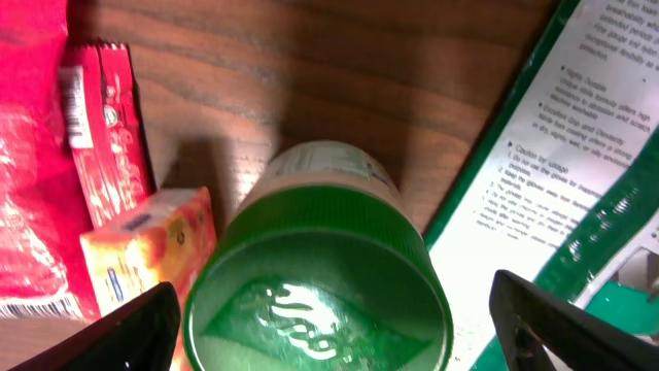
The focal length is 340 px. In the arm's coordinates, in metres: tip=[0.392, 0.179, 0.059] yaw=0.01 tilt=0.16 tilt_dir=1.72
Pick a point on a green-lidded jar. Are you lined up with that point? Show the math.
Green-lidded jar: pixel (320, 269)
Going straight down, the gripper lands at: (325, 306)
Error right in the picture ~ -0.001 m
Error up in the picture ~ 0.021 m
Picture right, in the arm's axes = (cos(yaw), sin(yaw)) = (cos(0.01), sin(0.01)) = (1.000, 0.010)
Picture up, in the arm's axes = (-sin(yaw), cos(yaw)) = (-0.010, 1.000)
Move = error right * picture right + error up * picture up = -0.001 * (1.000, 0.010) + 0.021 * (-0.010, 1.000) = (-0.001, 0.021) m
Goal = tip + move = (0.392, 0.179) + (-0.001, 0.021) = (0.391, 0.200) m
Distance to move = sqrt((-0.001)**2 + 0.021**2) = 0.021 m
Lined up (within 0.02 m)? 0.021 >= 0.02, so no
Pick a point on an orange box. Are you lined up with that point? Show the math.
Orange box: pixel (145, 242)
Going straight down, the gripper lands at: (325, 306)
Error right in the picture ~ -0.061 m
Error up in the picture ~ 0.010 m
Picture right, in the arm's axes = (cos(yaw), sin(yaw)) = (cos(0.01), sin(0.01)) = (1.000, 0.010)
Picture up, in the arm's axes = (-sin(yaw), cos(yaw)) = (-0.010, 1.000)
Move = error right * picture right + error up * picture up = -0.061 * (1.000, 0.010) + 0.010 * (-0.010, 1.000) = (-0.061, 0.009) m
Goal = tip + move = (0.392, 0.179) + (-0.061, 0.009) = (0.331, 0.188) m
Distance to move = sqrt((-0.061)**2 + 0.009**2) = 0.062 m
Lined up (within 0.02 m)? 0.062 >= 0.02, so no
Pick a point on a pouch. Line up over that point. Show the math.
Pouch: pixel (556, 155)
Going straight down, the gripper lands at: (325, 306)
Error right in the picture ~ 0.094 m
Error up in the picture ~ 0.034 m
Picture right, in the arm's axes = (cos(yaw), sin(yaw)) = (cos(0.01), sin(0.01)) = (1.000, 0.010)
Picture up, in the arm's axes = (-sin(yaw), cos(yaw)) = (-0.010, 1.000)
Move = error right * picture right + error up * picture up = 0.094 * (1.000, 0.010) + 0.034 * (-0.010, 1.000) = (0.094, 0.035) m
Goal = tip + move = (0.392, 0.179) + (0.094, 0.035) = (0.486, 0.214) m
Distance to move = sqrt(0.094**2 + 0.035**2) = 0.100 m
Lined up already (within 0.02 m)? 0.100 >= 0.02, so no
